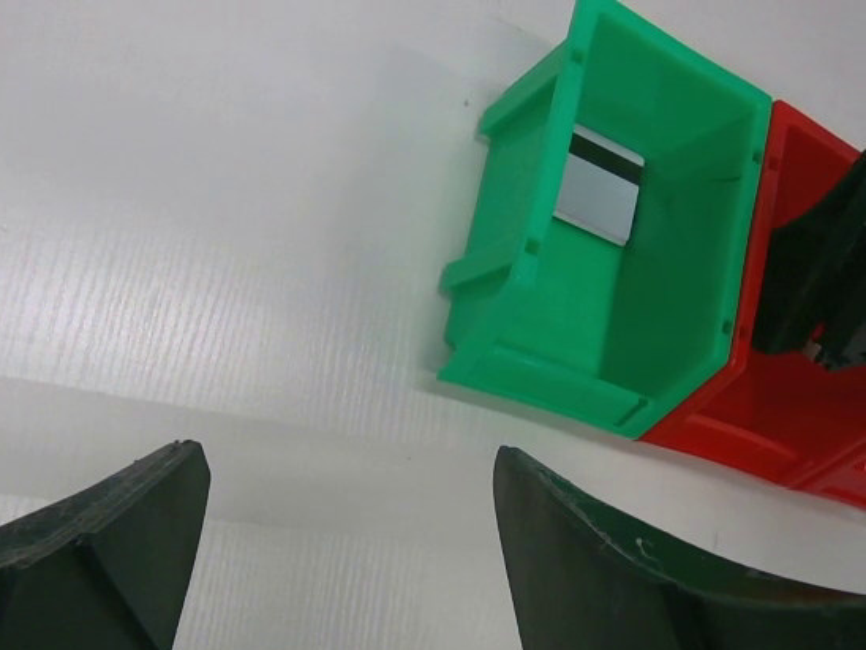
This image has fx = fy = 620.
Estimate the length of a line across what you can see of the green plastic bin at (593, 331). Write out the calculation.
Actual size ≈ 13.0 cm
Edge pixels: (482, 184), (744, 249)
Size in the image = √((744 - 482)² + (249 - 184)²) = 270 px
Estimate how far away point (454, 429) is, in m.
0.32
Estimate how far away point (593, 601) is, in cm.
8.1
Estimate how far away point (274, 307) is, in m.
0.29
